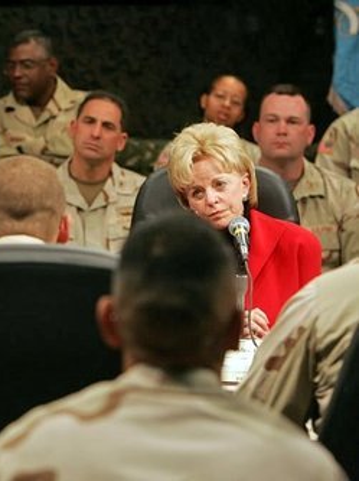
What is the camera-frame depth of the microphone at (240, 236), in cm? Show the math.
Edge pixels: (230, 221), (248, 258)
True span across the line of sight ≈ 9.6 cm
Span in pixels = √((248 - 230)² + (258 - 221)²) = 41 px
Focal length ≈ 3260 px
Distance from the camera = focal length · true span / span in pixels = 3260 · 9.6 / 41 = 763.3 cm
